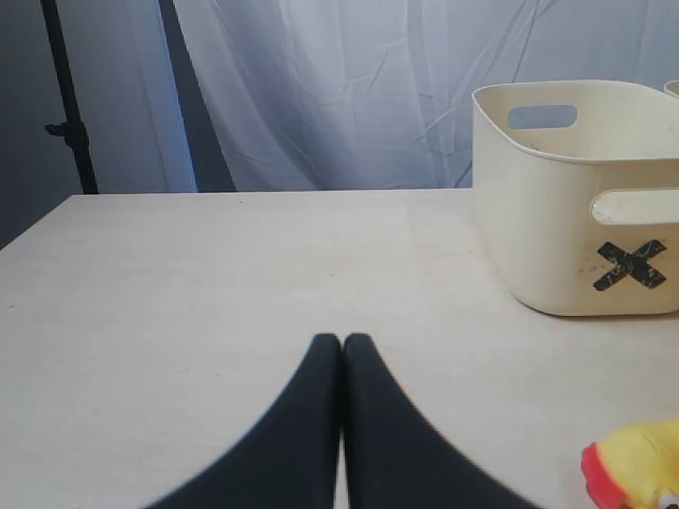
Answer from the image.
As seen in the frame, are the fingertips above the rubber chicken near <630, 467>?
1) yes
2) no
1
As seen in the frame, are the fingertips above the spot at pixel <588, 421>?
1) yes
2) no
1
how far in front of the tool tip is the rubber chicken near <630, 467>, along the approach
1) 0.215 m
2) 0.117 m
2
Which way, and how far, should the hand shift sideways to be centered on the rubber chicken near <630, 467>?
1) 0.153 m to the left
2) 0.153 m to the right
2
